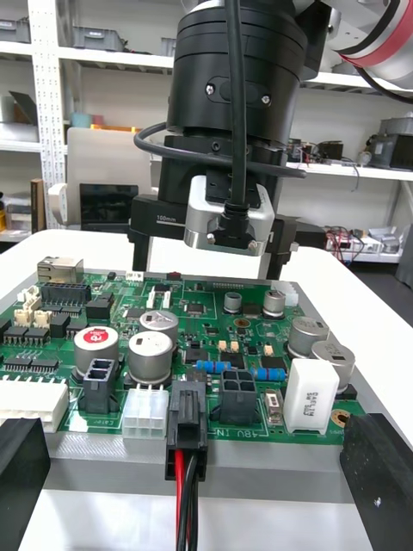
From the camera, how far is pixel (x=385, y=165)? Tell me briefly.

Depth: 8.4 ft.

Work out whether pixel (x=113, y=31) or pixel (x=306, y=151) is the more distant one. Tell me briefly.

Probably pixel (x=306, y=151).

between pixel (x=219, y=124) and pixel (x=135, y=23) which is further from camera
Tell me briefly.

Pixel (x=135, y=23) is the more distant one.

Check whether pixel (x=340, y=129) lies at a greater depth than pixel (x=384, y=394).

Yes

How far would I have to move to get from pixel (x=219, y=124) to pixel (x=113, y=31) in a straight line? Tell me briefly.

~7.7 ft

Find the distance between pixel (x=135, y=23) and pixel (x=385, y=165). Tell me briefly.

It's about 6.8 ft.

Roughly how far is pixel (x=340, y=129) from pixel (x=384, y=394) in the actual scene? Tell me briefly.

Best guess: 9.5 ft.

